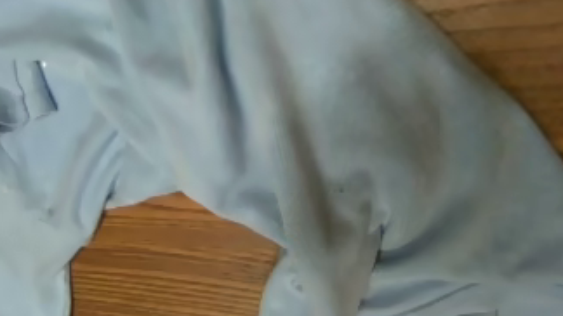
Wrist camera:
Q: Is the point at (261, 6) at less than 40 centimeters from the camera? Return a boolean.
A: True
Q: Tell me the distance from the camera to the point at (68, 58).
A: About 30 centimeters.
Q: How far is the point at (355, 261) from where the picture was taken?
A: Depth: 28 centimeters.
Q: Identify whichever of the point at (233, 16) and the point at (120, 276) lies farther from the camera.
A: My answer is the point at (120, 276).
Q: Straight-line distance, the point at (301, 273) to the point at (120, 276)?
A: roughly 13 centimeters
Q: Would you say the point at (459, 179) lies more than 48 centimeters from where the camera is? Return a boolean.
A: False
